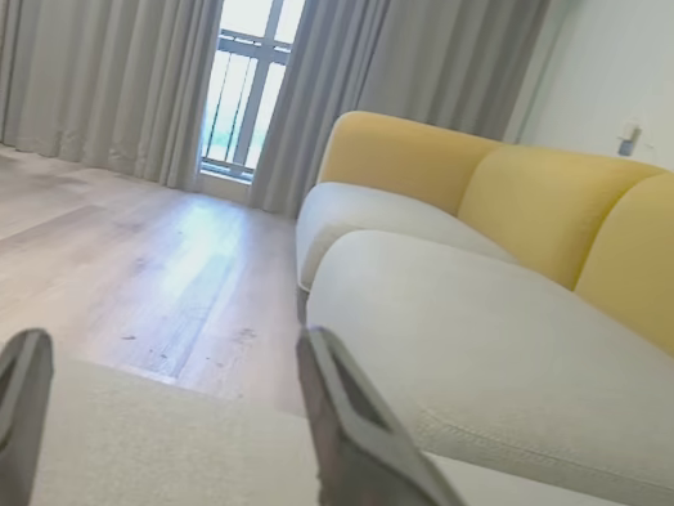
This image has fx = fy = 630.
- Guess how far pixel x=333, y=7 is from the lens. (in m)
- That's 3.61 metres.
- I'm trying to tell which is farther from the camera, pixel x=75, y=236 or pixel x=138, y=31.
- Pixel x=138, y=31 is the more distant one.
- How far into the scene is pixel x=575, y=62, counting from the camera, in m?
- Somewhere near 3.11 metres.
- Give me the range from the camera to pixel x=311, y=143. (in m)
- About 3.72 metres.
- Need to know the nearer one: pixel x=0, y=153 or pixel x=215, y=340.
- Pixel x=215, y=340, by the look of it.
